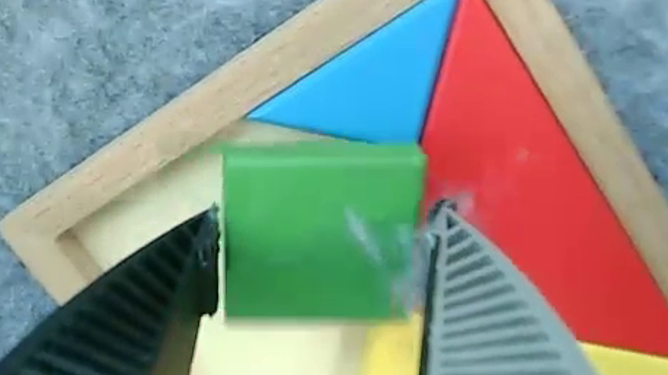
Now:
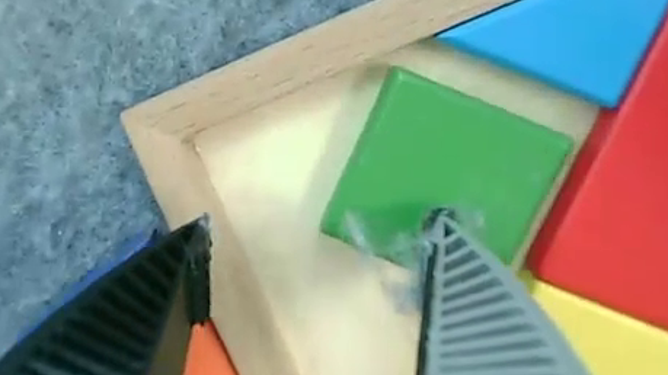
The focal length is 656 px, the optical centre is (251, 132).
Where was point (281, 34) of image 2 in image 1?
[123, 126]
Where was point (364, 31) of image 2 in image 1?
[183, 121]
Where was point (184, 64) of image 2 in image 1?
[47, 165]
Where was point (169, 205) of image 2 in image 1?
[60, 291]
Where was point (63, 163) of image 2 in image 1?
out of view
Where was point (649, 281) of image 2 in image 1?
hidden
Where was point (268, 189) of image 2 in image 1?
hidden
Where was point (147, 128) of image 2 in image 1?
[24, 232]
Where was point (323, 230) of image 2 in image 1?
hidden
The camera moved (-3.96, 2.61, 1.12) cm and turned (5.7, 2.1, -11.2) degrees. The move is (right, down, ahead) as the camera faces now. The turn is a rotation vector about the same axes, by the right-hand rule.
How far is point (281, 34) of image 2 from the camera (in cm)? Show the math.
In image 1: (123, 126)
Lens distortion: small
Without the rotation = (123, 126) rotated by (-5.7, -2.1, 11.2) degrees = (95, 164)
Disparity in x = 95 − 281 = -186 px
Pixels from centre = 95 − 251 = -156 px
Depth = (focal length × move right − pixels from centre × move ahead) / disparity = (656 × (-3.96) − (-156) × 1.12) / (-186) = (-2597.76 − (-174.72)) / (-186) = -2423.04 / (-186) = 13.0 cm
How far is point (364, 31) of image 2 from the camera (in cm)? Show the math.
In image 1: (183, 121)
Lens distortion: small
Without the rotation = (183, 121) rotated by (-5.7, -2.1, 11.2) degrees = (156, 171)
Disparity in x = 156 − 364 = -208 px
Pixels from centre = 156 − 251 = -95 px
Depth = (focal length × move right − pixels from centre × move ahead) / disparity = (656 × (-3.96) − (-95) × 1.12) / (-208) = (-2597.76 − (-106.4)) / (-208) = -2491.36 / (-208) = 12.0 cm
